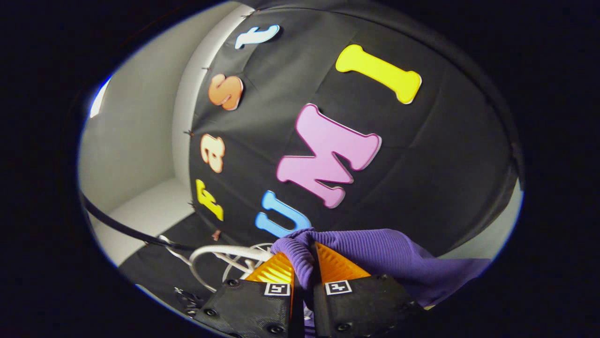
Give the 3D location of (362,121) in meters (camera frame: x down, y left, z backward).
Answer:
(-0.175, -0.184, -0.403)

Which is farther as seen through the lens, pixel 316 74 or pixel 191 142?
pixel 191 142

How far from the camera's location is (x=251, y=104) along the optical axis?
0.548 meters

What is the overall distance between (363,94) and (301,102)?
0.697ft

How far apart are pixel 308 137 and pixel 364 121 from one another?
194 mm

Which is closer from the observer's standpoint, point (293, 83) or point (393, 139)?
point (393, 139)

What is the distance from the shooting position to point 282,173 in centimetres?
58.9

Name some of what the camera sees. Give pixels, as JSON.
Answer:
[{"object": "pale wall", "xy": [136, 141]}]

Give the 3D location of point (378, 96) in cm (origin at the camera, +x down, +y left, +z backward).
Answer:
(-26.0, -23.4, -35.1)

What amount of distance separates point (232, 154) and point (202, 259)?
1.116 m

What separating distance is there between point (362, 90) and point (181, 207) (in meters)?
2.370

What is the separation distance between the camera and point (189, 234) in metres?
0.975

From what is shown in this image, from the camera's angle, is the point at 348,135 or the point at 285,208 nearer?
the point at 348,135

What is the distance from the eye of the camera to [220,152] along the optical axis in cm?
71.4

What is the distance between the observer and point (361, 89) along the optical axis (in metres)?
0.365

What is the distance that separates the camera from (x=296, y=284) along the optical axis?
0.224 ft

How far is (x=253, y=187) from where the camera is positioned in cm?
69.0

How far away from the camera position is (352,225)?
1.822ft
